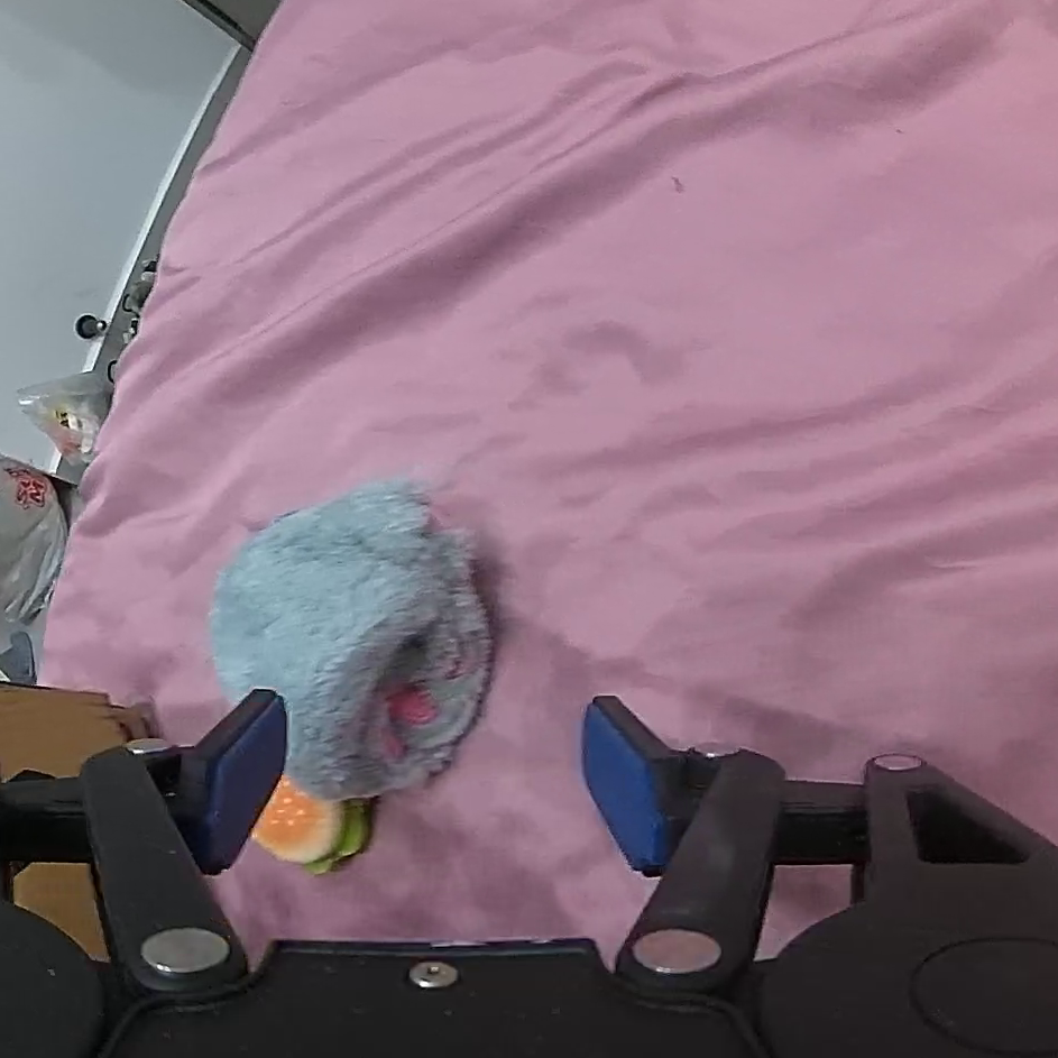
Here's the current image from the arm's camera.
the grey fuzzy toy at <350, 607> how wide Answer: About 3.2 inches
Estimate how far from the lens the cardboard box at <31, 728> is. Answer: About 12.6 inches
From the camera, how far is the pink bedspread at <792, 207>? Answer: About 9.1 inches
